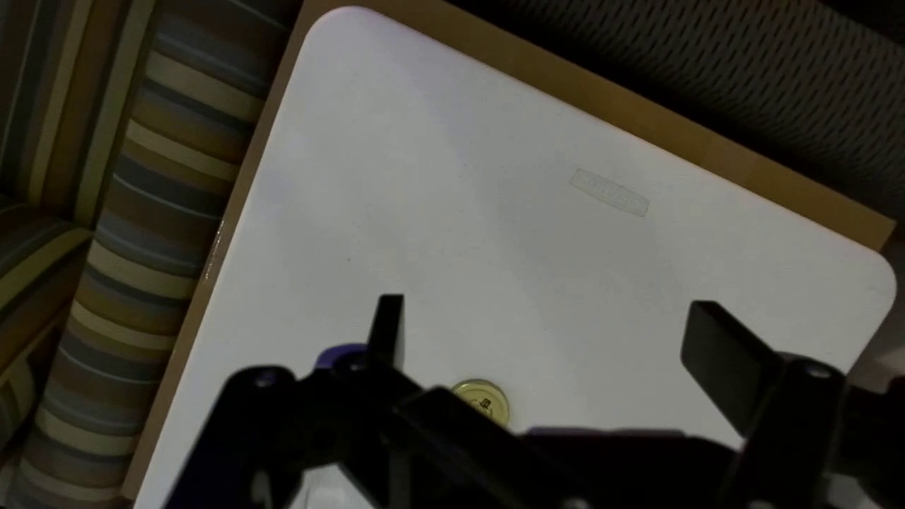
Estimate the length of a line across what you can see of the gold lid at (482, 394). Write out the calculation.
Real size ≈ 5.7 cm
Edge pixels: (463, 382), (509, 413)
Size in the image = √((509 - 463)² + (413 - 382)²) = 55 px
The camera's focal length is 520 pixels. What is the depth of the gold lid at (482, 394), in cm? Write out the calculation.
Depth = focal length × real size / size in the image = 520 × 5.7 / 55 = 53.9 cm
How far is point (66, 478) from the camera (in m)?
0.58
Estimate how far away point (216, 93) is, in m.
0.49
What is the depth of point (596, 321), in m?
0.50
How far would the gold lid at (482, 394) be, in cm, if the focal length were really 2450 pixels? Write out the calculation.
Depth = focal length × real size / size in the image = 2450 × 5.7 / 55 = 253.9 cm
